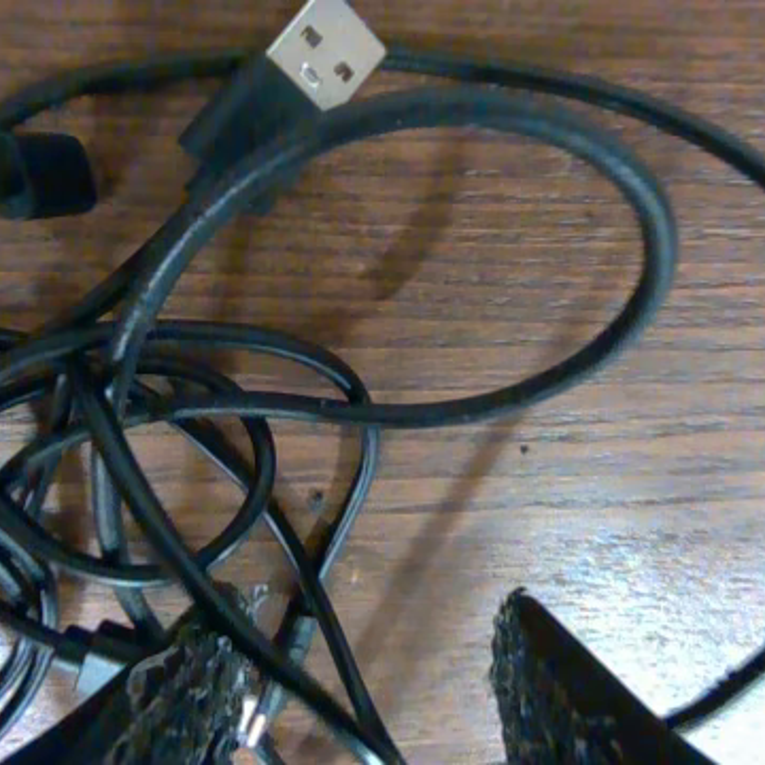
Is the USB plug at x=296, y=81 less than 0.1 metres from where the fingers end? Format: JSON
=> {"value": true}
